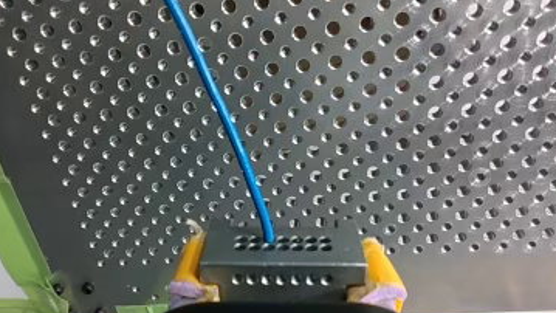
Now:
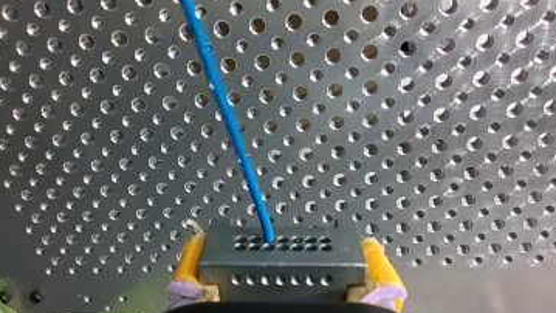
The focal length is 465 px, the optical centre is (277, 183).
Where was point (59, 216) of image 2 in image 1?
[112, 211]
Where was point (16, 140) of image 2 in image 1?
[76, 141]
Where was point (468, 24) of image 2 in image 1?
[492, 26]
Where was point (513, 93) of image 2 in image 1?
[535, 89]
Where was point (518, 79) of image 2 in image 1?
[539, 76]
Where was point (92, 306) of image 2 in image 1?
[139, 295]
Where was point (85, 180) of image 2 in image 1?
[138, 177]
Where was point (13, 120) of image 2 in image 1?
[74, 123]
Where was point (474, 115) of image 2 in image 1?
[499, 109]
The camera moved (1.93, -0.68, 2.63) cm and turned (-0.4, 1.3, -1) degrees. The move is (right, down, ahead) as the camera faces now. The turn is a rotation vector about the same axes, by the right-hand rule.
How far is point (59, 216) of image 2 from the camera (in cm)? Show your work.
In image 1: (112, 211)
Lens distortion: small
Without the rotation = (112, 211) rotated by (0.4, -1.3, 1) degrees = (100, 205)
Shift in x = 100 − 59 = 41 px
Pixels from centre = 100 − 277 = -177 px
Depth = (focal length × move right − pixels from centre × move ahead) / shift = (465 × 1.93 − (-177) × 2.63) / 41 = (897.45 − (-465.51)) / 41 = 1362.96 / 41 = 33.2 cm
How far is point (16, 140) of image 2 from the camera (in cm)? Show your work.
In image 1: (76, 141)
Lens distortion: small
Without the rotation = (76, 141) rotated by (0.4, -1.3, 1) degrees = (64, 134)
Shift in x = 64 − 16 = 48 px
Pixels from centre = 64 − 277 = -213 px
Depth = (focal length × move right − pixels from centre × move ahead) / shift = (465 × 1.93 − (-213) × 2.63) / 48 = (897.45 − (-560.19)) / 48 = 1457.64 / 48 = 30.4 cm
